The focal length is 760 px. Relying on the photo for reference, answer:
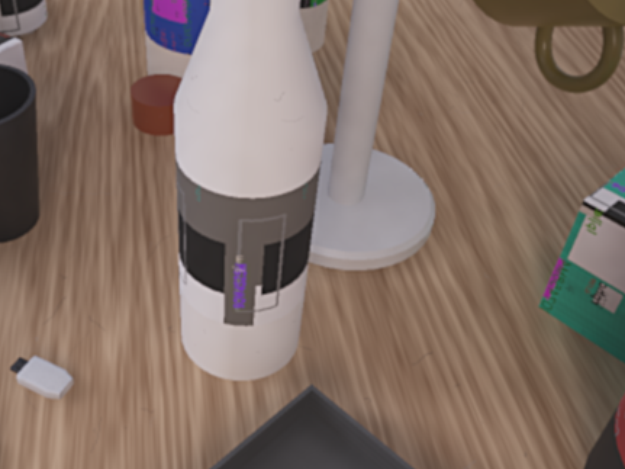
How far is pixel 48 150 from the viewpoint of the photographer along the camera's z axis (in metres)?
0.49

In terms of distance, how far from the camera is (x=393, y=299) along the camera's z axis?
418 mm

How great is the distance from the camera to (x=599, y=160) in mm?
530

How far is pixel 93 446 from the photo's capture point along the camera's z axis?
33.4 centimetres

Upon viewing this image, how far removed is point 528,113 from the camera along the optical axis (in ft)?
1.85

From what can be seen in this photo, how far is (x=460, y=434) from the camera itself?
1.184 feet

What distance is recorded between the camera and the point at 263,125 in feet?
0.90

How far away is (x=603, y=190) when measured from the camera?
38.0 cm
